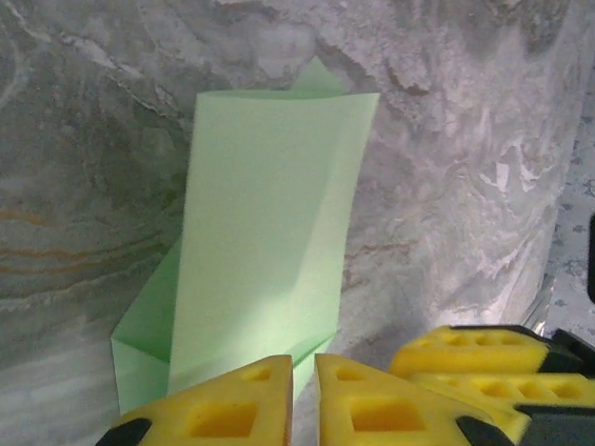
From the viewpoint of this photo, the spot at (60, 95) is 0.083 m away.
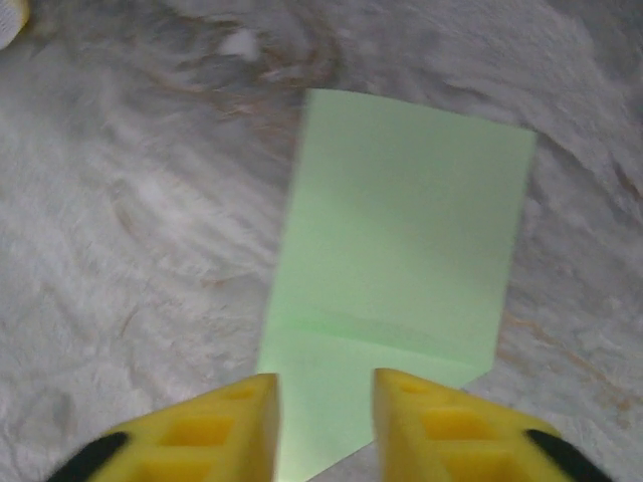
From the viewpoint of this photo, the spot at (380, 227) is 0.181 m away.
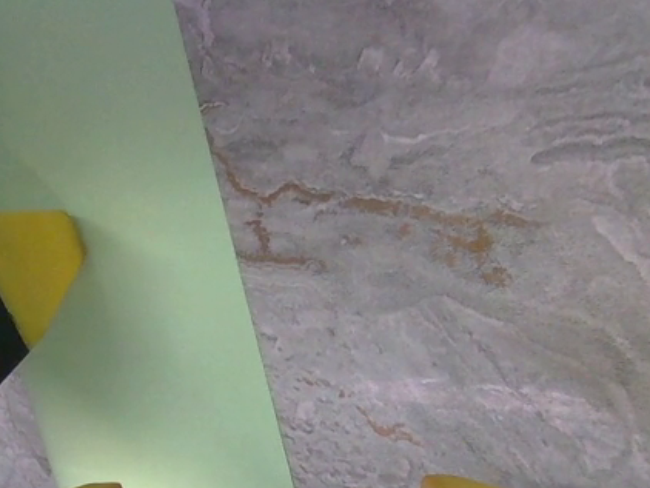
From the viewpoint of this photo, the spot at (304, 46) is 0.125 m away.
